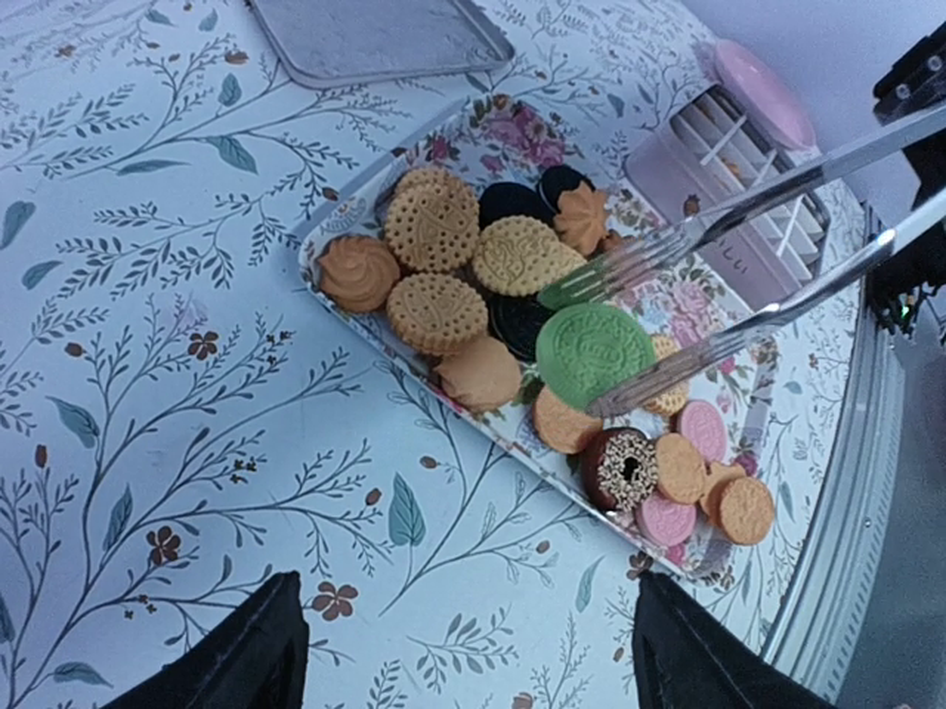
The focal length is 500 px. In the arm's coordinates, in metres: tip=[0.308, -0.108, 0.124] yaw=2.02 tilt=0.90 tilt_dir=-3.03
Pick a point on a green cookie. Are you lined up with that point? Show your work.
Green cookie: at (594, 355)
Going straight down, the gripper lands at: (362, 568)
Error right in the image ~ 0.060 m
Error up in the image ~ 0.074 m
Image right, in the arm's axes = (cos(yaw), sin(yaw)) = (cos(2.02), sin(2.02)) = (-0.434, 0.901)
Image up, in the arm's axes = (-sin(yaw), cos(yaw)) = (-0.901, -0.434)
Move = error right * image right + error up * image up = 0.060 * (-0.434, 0.901) + 0.074 * (-0.901, -0.434) = (-0.093, 0.022) m
New position = tip + move = (0.308, -0.108) + (-0.093, 0.022) = (0.215, -0.086) m
Length of the move = sqrt((-0.093)**2 + 0.022**2) = 0.096 m
Lined up (within 0.02 m)? 0.096 >= 0.02, so no
